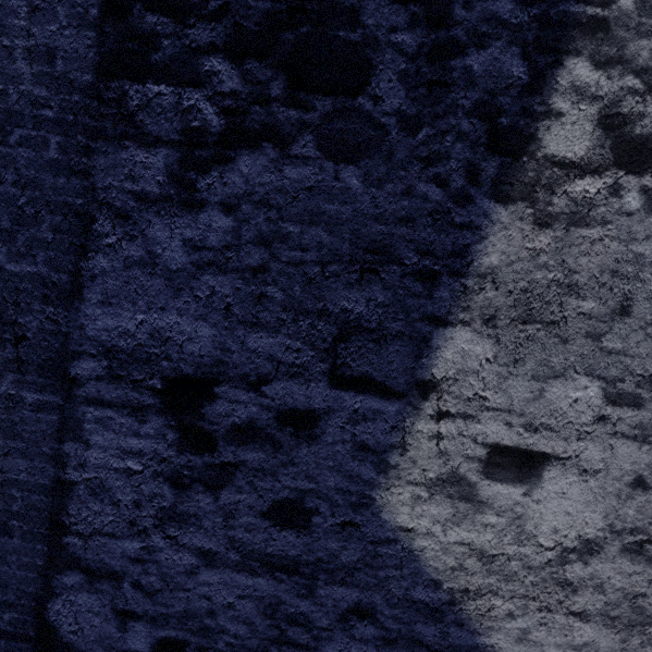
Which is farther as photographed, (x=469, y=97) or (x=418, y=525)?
(x=418, y=525)

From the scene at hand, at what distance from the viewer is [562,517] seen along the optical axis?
1.49 m

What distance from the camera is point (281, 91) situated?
1.29m

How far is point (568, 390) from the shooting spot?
1420mm

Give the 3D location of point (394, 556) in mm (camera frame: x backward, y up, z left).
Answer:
(-1531, -998, -294)

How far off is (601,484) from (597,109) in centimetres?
146

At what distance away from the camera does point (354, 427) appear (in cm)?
146

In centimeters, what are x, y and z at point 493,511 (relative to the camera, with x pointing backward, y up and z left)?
(-149, -78, -70)

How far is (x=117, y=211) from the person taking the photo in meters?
1.36

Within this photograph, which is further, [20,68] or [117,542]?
[117,542]

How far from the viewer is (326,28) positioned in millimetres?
1259

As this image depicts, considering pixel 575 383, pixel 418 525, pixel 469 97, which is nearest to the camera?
pixel 469 97

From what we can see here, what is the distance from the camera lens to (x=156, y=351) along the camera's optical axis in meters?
1.43

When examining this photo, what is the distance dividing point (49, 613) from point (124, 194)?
1.93m

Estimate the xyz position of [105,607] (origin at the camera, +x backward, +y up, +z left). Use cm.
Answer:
(-159, -129, 102)

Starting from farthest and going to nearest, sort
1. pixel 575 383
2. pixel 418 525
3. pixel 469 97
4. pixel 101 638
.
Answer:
1. pixel 101 638
2. pixel 418 525
3. pixel 575 383
4. pixel 469 97

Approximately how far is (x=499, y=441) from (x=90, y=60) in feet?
7.17

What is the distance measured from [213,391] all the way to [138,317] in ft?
1.42

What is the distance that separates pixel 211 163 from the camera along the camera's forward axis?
1327 mm

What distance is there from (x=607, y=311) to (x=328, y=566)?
1561 millimetres

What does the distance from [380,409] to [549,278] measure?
0.83 m

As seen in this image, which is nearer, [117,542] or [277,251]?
[277,251]

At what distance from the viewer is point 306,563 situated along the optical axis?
60.8 inches
